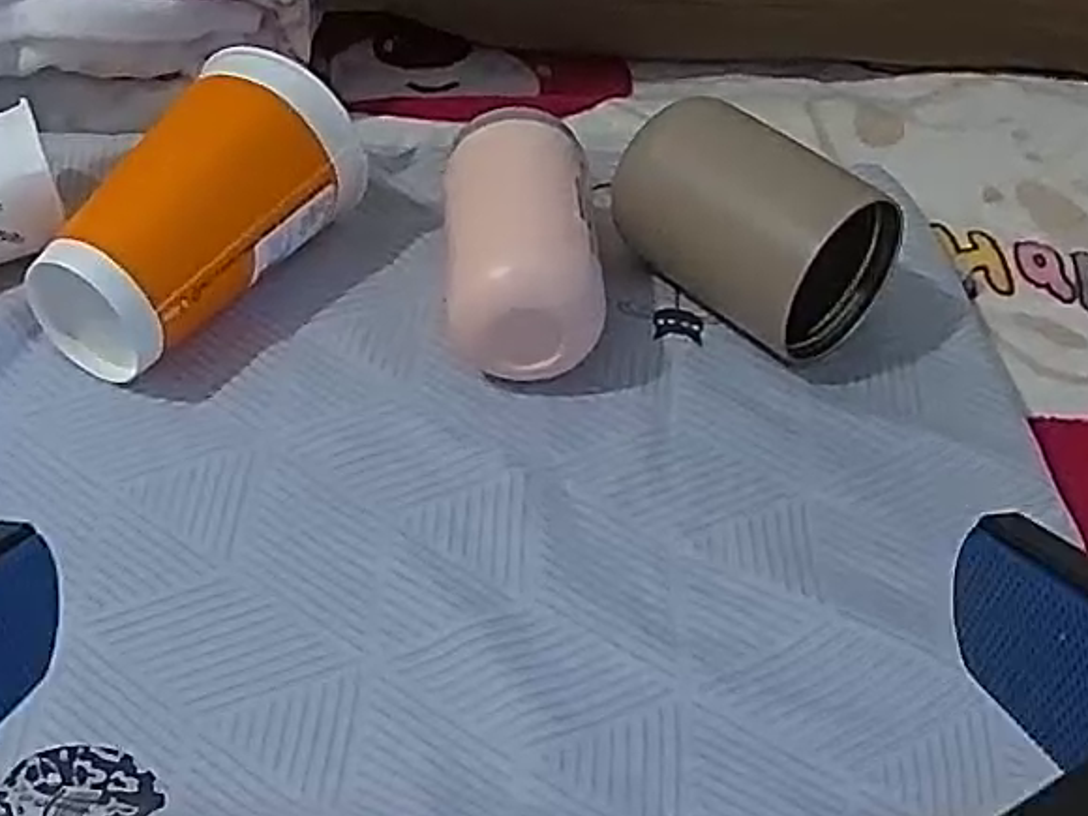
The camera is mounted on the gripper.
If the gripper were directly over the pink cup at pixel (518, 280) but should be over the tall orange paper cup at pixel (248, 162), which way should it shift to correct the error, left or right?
left

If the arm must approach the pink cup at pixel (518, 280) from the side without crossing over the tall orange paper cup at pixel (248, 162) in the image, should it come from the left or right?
right

